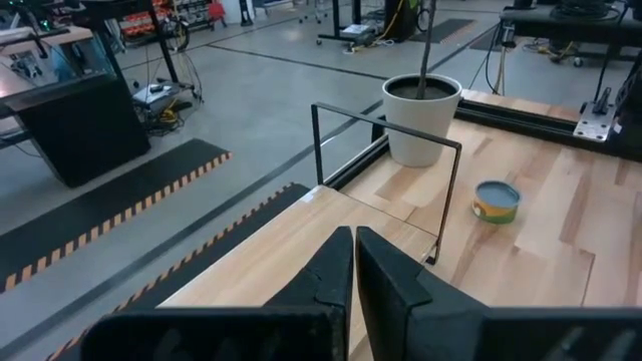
Which sits in front relative to the camera, the can seen at column 497, row 202 or the spot at pixel column 468, row 124?
the can seen at column 497, row 202
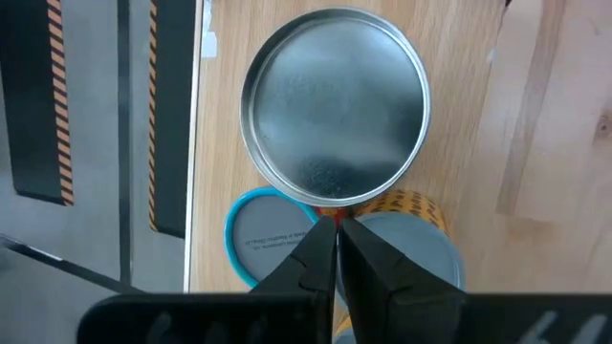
Which sits in front relative to the camera, the blue-rimmed can seen at column 266, row 231 or the large silver-topped can seen at column 334, row 119?
the large silver-topped can
